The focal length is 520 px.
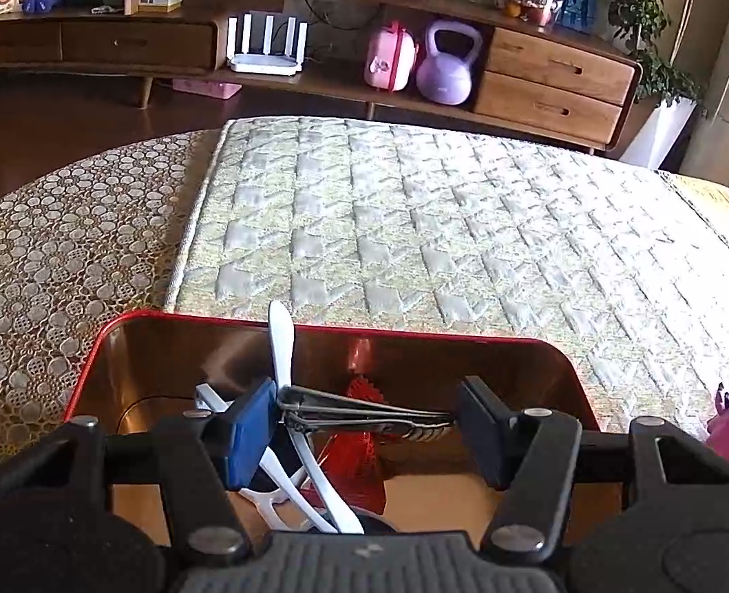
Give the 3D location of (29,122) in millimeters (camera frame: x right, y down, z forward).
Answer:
(-1134, -565, 1398)

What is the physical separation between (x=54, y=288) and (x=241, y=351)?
0.157m

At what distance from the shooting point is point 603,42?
1487 millimetres

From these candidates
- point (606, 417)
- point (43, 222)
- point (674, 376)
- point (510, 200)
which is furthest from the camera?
point (510, 200)

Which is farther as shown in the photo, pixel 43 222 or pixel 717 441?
pixel 43 222

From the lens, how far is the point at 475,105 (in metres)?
1.509

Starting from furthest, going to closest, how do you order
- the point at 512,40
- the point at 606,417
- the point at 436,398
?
1. the point at 512,40
2. the point at 606,417
3. the point at 436,398

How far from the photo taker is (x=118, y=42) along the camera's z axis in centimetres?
137.7

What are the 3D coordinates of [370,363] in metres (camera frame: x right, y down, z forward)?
(0.002, 0.026, 0.201)

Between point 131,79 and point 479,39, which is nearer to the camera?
point 479,39

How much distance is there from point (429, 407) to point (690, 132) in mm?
1938

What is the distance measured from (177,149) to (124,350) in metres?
0.281

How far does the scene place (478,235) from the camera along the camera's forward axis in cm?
37.0

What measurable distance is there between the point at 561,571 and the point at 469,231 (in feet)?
1.095

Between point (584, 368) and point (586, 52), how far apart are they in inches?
57.38

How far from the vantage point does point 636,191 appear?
49.6cm

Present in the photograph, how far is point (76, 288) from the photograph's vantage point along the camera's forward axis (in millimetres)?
269

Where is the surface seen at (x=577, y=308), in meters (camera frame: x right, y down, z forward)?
(0.141, 0.009, 0.324)

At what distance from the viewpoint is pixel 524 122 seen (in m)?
1.519

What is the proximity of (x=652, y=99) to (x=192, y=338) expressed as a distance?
5.684ft

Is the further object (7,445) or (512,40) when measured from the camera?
(512,40)

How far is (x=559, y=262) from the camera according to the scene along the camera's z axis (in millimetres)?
362

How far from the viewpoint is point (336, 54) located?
5.468ft
